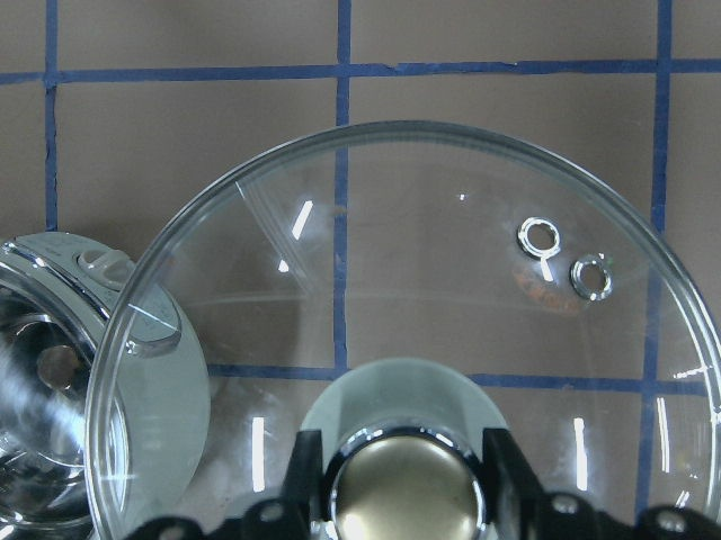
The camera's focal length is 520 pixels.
pixel [493, 154]/pixel [251, 79] farther from lens ... Pixel [251, 79].
pixel [45, 201] depth (from camera) ... 43.2 centimetres.
true distance pixel [435, 312] to pixel [423, 68] ... 18.8 centimetres.
pixel [493, 154]–pixel [251, 79] distance ... 26.8 centimetres.
pixel [435, 312] range from camera ... 40.6 centimetres.
pixel [423, 68] z distance from camera ... 39.6 centimetres.
